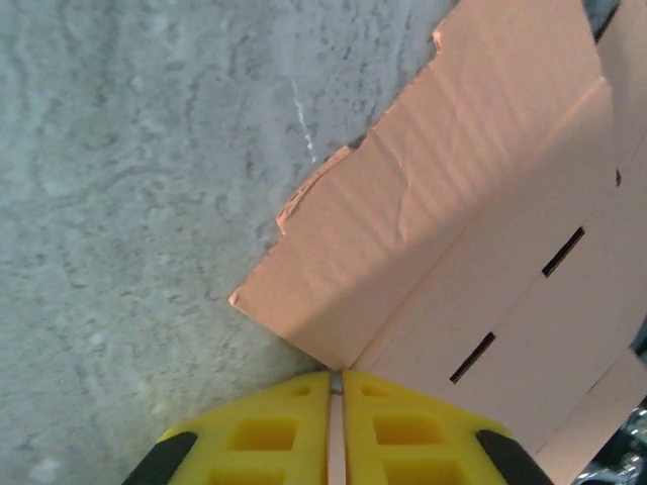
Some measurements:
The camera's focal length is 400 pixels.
The paper box @ (x=446, y=232) sideways from the fingers: how far?
27 millimetres to the right

What's the approach distance from the fingertips to the paper box @ (x=446, y=232)?
20 millimetres

Need the vertical delta between the gripper's pointing axis and the paper box @ (x=446, y=232) in end-effector coordinates.
32 millimetres up

